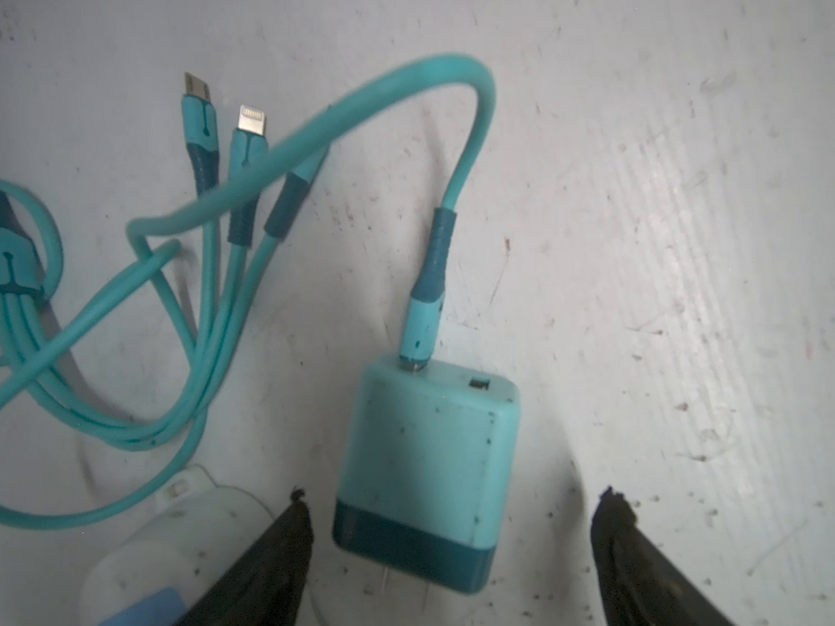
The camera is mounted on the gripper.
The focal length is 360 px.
Query: Estimate the distance between the camera and the teal plug @ x=424, y=476. Answer in cm. Number only.
Result: 8.6
Query: Where do I need to move, side to side and up and down, to be pointing at the teal plug @ x=424, y=476 in cm?
Result: 0.5 left, then 1.6 up
